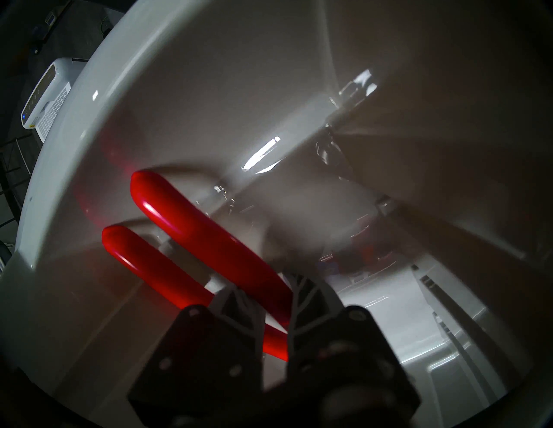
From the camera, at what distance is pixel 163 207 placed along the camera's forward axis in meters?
0.091

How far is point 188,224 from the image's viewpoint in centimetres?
9.4

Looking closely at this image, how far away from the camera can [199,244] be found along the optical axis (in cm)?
9.5

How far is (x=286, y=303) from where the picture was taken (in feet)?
0.356
